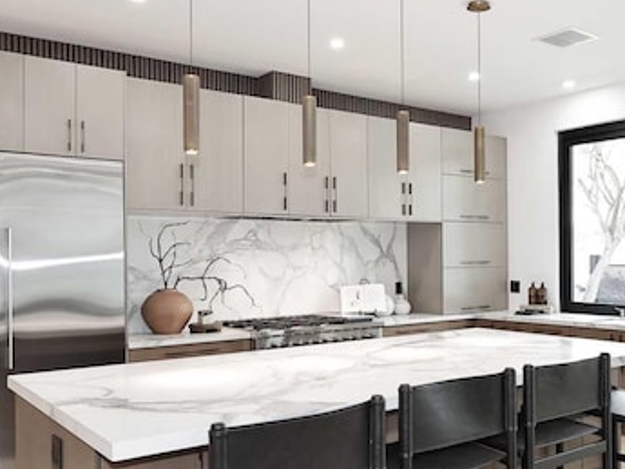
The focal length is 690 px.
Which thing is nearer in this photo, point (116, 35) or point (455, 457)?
point (455, 457)

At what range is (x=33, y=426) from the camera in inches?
103

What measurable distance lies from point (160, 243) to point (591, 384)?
317 centimetres

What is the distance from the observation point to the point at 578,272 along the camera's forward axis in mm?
5720

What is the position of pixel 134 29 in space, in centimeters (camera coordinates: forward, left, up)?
(426, 105, 122)

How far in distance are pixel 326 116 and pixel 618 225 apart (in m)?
2.55

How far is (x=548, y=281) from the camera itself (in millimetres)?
5874

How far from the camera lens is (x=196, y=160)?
4.53 meters

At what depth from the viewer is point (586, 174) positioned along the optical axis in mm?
5716

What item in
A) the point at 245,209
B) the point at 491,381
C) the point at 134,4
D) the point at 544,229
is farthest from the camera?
the point at 544,229

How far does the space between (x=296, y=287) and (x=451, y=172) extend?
1679mm

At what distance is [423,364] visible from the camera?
2825mm

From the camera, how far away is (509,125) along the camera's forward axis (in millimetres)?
6255

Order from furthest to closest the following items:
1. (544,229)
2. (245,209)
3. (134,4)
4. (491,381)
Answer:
(544,229)
(245,209)
(134,4)
(491,381)

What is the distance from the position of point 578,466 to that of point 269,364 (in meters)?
1.75

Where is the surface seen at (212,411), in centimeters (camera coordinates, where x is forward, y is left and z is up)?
(202, 28, -51)

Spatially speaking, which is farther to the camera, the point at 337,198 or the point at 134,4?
the point at 337,198

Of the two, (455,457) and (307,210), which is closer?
(455,457)

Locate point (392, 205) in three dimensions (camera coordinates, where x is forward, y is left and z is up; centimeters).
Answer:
(549, -65, 23)

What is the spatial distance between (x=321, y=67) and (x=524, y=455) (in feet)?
11.0

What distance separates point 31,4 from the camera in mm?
3863

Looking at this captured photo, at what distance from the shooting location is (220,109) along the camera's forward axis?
4.64 meters

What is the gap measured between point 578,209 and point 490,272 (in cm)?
96
